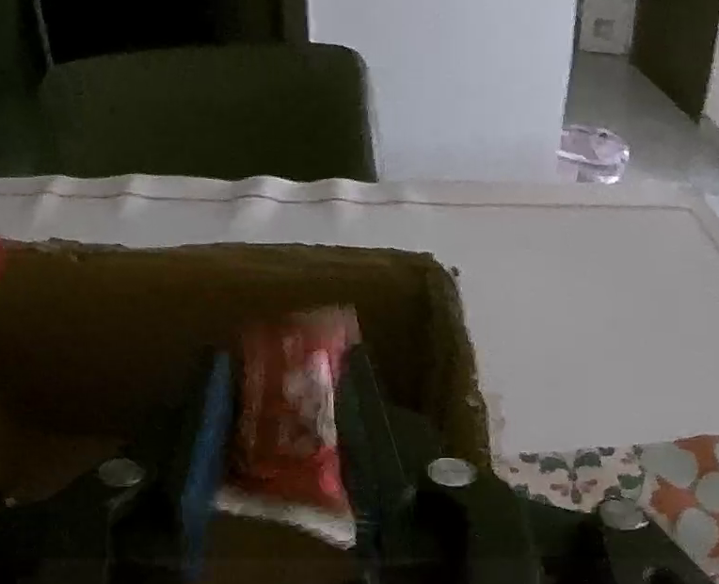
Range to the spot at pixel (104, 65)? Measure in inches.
21.0 in

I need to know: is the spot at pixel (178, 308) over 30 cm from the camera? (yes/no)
no

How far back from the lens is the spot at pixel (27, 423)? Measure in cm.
28.3 cm

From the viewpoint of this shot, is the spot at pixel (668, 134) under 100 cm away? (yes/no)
no

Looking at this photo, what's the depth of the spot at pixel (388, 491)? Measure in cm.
8.0 cm

